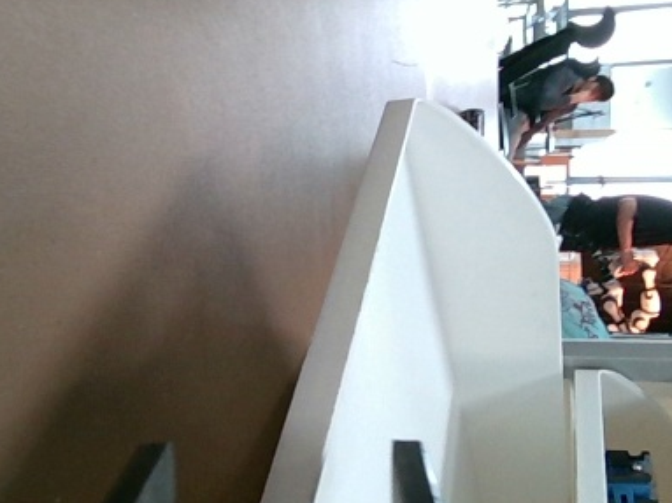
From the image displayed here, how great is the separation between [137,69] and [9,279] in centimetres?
9.0

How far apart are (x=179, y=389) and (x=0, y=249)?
106mm

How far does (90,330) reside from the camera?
21.2 centimetres

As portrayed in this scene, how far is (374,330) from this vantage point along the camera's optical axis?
25.8 centimetres

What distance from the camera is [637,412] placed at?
0.357 m

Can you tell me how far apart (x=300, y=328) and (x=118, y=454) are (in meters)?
0.168

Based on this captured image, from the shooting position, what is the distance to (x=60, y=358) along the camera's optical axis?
0.201m

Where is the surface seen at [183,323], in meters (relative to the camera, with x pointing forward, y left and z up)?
(0.265, 0.059, -0.028)

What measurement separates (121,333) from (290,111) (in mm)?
179

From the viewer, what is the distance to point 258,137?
32.7cm

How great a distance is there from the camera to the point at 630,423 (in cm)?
35.7

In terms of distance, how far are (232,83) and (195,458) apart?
0.160 m

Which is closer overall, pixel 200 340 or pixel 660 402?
pixel 200 340

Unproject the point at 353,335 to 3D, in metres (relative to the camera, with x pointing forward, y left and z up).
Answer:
(0.185, -0.005, -0.023)

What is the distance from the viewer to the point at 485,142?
0.960 feet

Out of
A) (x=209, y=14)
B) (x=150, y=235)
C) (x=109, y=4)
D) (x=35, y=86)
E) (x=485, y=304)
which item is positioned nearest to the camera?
(x=35, y=86)

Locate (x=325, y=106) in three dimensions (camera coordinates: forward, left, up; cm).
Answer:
(42.0, 0.7, 9.1)

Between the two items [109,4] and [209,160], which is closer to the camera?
[109,4]

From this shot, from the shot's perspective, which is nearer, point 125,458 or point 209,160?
point 125,458

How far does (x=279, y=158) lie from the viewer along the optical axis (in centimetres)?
35.4

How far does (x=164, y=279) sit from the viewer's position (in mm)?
252

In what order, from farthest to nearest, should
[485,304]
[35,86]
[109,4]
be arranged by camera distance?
[485,304], [109,4], [35,86]

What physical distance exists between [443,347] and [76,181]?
0.211 metres
